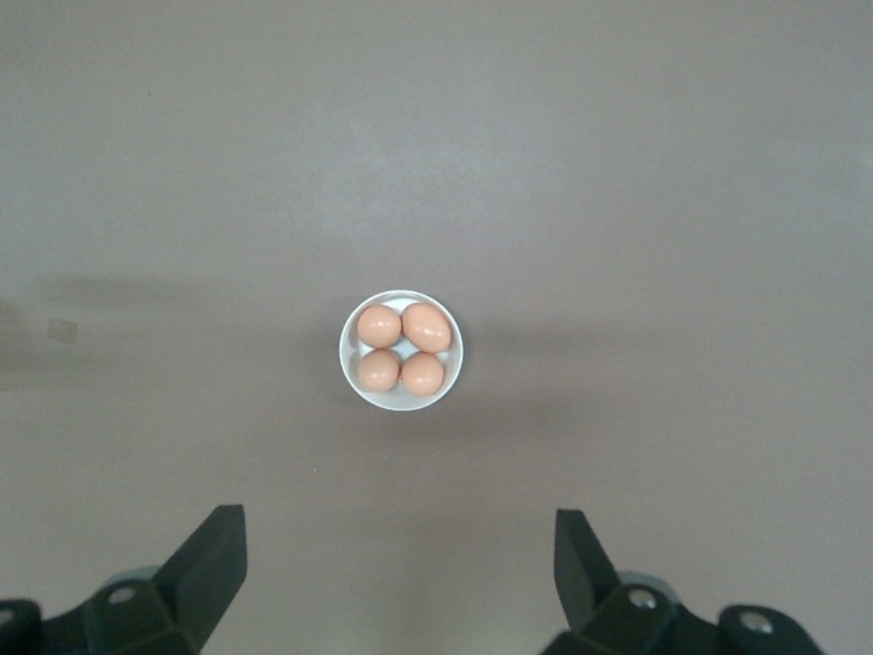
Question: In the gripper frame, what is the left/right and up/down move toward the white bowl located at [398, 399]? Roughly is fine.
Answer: left by 1 in, down by 2 in

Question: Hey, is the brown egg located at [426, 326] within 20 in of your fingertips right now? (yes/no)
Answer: yes

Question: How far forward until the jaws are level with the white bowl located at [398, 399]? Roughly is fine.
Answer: 14 in

